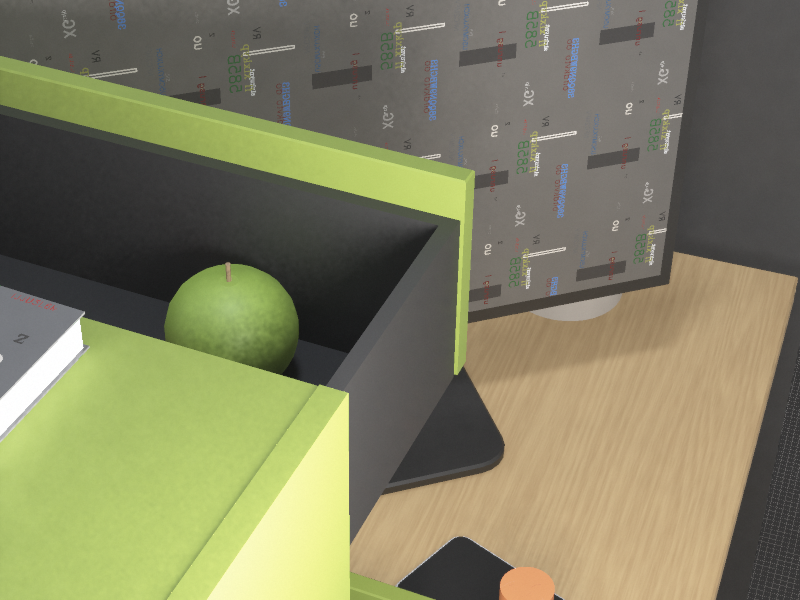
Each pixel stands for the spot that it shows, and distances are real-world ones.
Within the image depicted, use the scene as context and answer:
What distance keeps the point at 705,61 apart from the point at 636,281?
0.848ft

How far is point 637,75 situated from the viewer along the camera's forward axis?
1142mm

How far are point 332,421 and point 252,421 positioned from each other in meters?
0.030

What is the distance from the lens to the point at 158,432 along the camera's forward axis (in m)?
0.626

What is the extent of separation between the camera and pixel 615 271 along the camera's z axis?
4.087ft

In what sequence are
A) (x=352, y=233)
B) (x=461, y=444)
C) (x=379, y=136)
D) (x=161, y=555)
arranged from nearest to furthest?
(x=161, y=555) < (x=352, y=233) < (x=379, y=136) < (x=461, y=444)

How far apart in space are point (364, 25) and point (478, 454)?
0.340 meters

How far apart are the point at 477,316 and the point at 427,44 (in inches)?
9.43

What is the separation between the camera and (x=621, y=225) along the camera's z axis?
4.002 feet

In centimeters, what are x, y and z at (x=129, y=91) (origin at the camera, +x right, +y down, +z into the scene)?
(-13.8, -10.6, 84.8)

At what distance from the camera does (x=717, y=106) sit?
1.437 meters

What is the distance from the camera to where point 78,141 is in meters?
0.861

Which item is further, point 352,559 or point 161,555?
point 352,559

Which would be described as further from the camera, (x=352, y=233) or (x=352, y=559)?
(x=352, y=559)

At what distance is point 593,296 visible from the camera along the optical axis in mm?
1255

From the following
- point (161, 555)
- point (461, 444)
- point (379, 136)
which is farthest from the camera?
point (461, 444)

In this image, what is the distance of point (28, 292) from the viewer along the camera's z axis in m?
0.909

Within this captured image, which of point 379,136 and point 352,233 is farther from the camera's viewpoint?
point 379,136

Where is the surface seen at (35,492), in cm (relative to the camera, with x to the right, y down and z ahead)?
(-13.1, 6.9, 60.0)

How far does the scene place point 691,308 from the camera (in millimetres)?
1372

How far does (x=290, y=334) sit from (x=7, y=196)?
7.66 inches

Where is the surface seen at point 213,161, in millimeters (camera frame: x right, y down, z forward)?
(-94, -70, 839)

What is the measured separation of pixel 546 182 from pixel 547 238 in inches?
1.96
